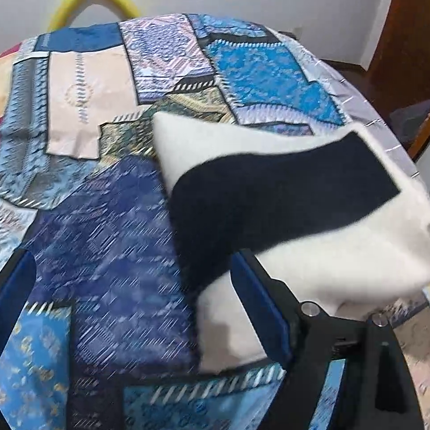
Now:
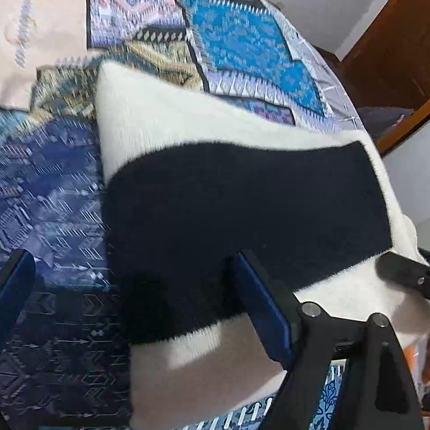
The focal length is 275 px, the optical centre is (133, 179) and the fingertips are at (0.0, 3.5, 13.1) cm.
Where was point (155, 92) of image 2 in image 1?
[197, 129]
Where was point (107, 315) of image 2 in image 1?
[179, 291]
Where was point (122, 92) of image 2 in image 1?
[173, 133]
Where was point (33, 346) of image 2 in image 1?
[121, 320]
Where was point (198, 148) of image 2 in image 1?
[227, 159]
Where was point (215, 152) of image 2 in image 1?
[241, 161]
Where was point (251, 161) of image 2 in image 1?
[269, 164]
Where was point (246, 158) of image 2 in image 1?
[265, 162]
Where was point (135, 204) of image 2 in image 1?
[190, 207]
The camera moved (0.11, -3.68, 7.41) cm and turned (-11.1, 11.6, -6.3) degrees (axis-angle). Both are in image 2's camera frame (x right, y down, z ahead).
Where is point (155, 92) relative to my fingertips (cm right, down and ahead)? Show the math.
Same point in image 1: (197, 129)
Lens distortion: too large to triangulate
Estimated depth: about 18.5 cm
Right of the camera = (x - centre x) * depth / focal length = (155 - 133) * 18.5 / 275 = 1.5 cm
Down from the camera = (y - centre y) * depth / focal length = (92 - 179) * 18.5 / 275 = -5.9 cm
Offset = (right, down, depth) - fingertips = (1.5, -5.9, 18.5) - (0.0, 3.5, 13.1) = (1.5, -9.4, 5.4) cm
Between the fingers? no
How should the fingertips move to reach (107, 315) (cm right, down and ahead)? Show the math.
Same point in image 1: (179, 291)
Lens distortion: noticeable, but triangulation still works here
Corrected for the turn = (179, 291) rotated by (11.1, -11.6, 6.3) degrees = (113, 233)
Disparity in y = 233 - 315 = -82 px
Pixels from centre = 233 - 179 = 54 px
Depth = (focal length * move down - pixels from centre * move ahead) / disparity = (275 * (-3.68) - 54 * 7.41) / (-82) = (-1012 - 400.14) / (-82) = -1412.14 / (-82) = 17.2 cm
Right of the camera: about -1.8 cm
Down from the camera: about 9.4 cm
Offset = (right, down, depth) - fingertips = (-1.8, 9.4, 17.2) - (0.0, 3.5, 13.1) = (-1.8, 5.9, 4.1) cm
Between the fingers? no
